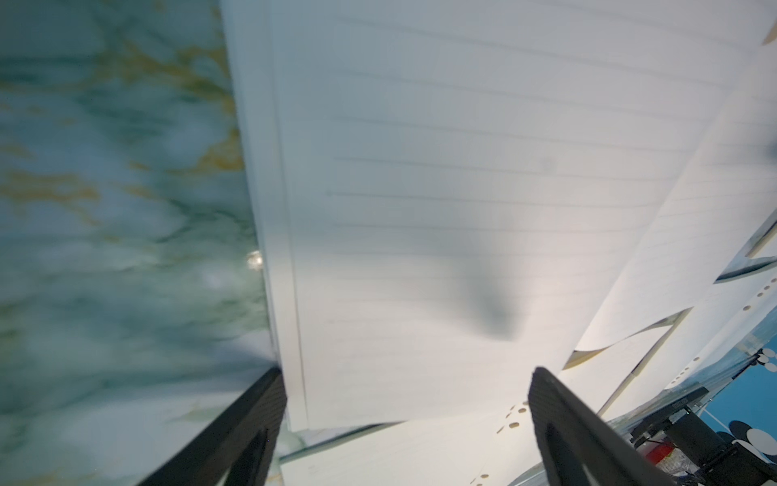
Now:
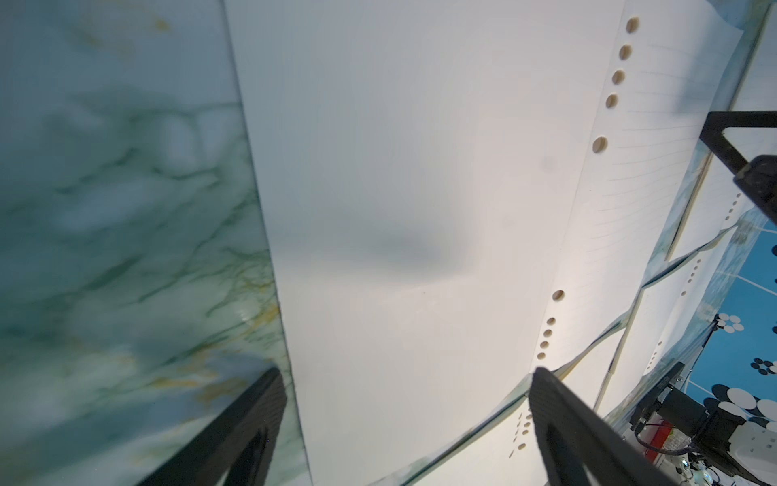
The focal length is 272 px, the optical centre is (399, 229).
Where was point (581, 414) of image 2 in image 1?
on the gripper
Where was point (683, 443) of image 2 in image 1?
[678, 469]
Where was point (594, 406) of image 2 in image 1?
[600, 408]
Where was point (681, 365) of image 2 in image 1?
[705, 390]
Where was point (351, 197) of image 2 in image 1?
out of view
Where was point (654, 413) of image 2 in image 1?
[661, 432]
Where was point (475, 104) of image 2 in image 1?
out of view
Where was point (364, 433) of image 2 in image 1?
[311, 350]
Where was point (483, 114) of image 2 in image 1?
out of view
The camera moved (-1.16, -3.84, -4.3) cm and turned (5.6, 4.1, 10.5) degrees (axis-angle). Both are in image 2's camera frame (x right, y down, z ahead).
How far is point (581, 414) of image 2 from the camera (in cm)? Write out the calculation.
Same point in image 1: it moves with the camera, so can't triangulate
Estimated depth ≈ 7.1 cm
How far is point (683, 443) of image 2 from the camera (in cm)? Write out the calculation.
Same point in image 1: (678, 469)
Lens distortion: small, but non-square pixels can throw off triangulation
Estimated depth ≈ 52.0 cm
